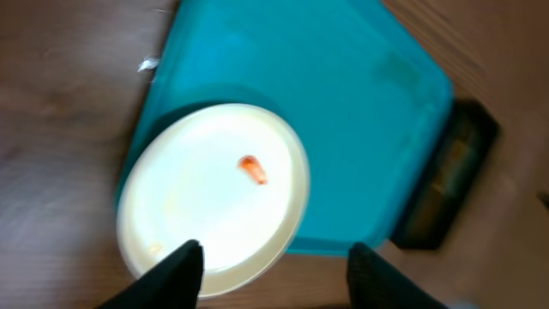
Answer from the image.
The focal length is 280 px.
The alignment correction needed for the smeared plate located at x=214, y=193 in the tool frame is 2.3in to the left and 3.1in down.
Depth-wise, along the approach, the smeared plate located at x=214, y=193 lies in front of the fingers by 6.0in.
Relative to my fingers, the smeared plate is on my left.
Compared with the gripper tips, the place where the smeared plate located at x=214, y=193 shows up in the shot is higher.
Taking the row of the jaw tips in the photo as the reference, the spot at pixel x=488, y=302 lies below it.
